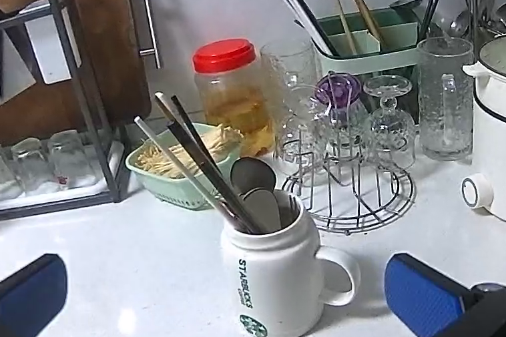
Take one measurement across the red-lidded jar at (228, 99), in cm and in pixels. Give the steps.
Real size ≈ 9.2 cm
Endpoints: (202, 105), (264, 92)
Apparent size = √((264 − 202)² + (105 − 92)²) = 63 px
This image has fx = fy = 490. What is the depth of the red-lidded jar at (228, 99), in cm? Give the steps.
Distance = focal length × real size ÷ apparent size = 490 × 9.2 ÷ 63 = 71.6 cm
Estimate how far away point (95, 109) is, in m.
0.692
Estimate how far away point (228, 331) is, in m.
0.449
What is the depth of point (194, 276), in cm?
52.9
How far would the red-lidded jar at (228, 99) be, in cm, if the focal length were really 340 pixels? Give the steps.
Distance = focal length × real size ÷ apparent size = 340 × 9.2 ÷ 63 = 49.7 cm
